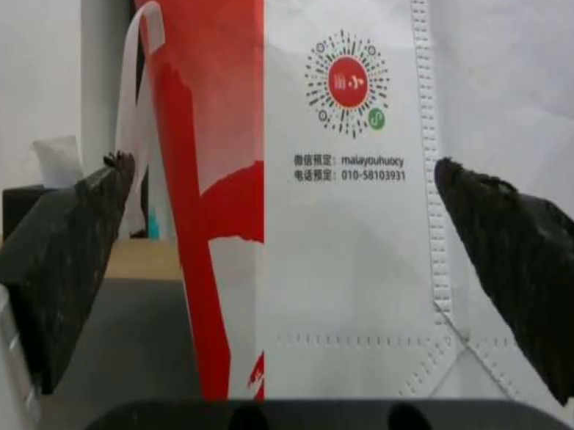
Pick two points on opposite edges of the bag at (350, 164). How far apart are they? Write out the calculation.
Actual size ≈ 18.7 cm
Opposite edges: (170, 196), (477, 143)
Size in pixels = √((477 - 170)² + (196 - 143)²) = 312 px
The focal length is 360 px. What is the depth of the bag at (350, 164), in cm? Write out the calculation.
Distance from the camera = focal length · actual size / size in pixels = 360 · 18.7 / 312 = 21.6 cm
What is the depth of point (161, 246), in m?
0.790
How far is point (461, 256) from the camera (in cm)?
19.1
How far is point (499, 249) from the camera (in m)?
0.091
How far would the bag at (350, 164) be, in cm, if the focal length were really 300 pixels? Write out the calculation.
Distance from the camera = focal length · actual size / size in pixels = 300 · 18.7 / 312 = 18.0 cm
